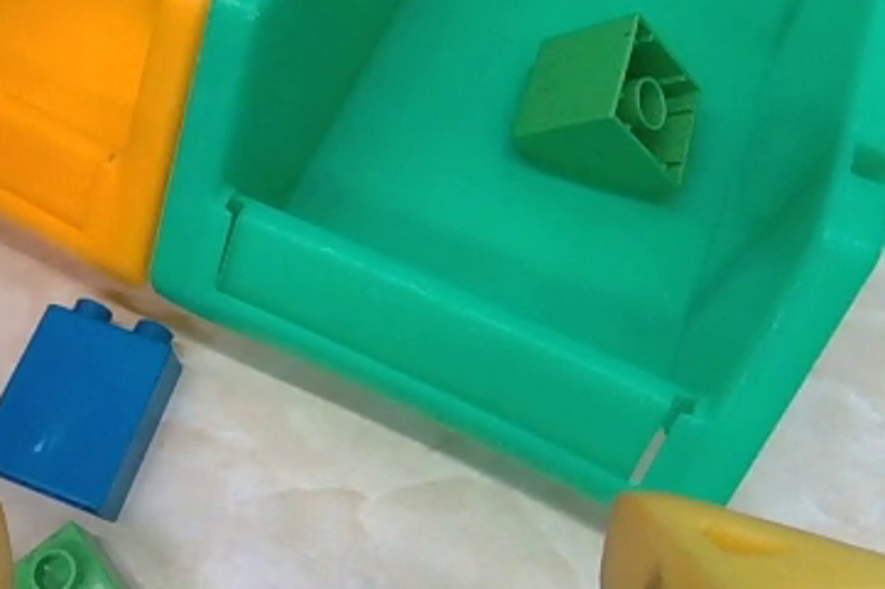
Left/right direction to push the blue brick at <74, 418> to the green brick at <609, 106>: right.
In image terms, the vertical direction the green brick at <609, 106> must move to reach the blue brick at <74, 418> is down.
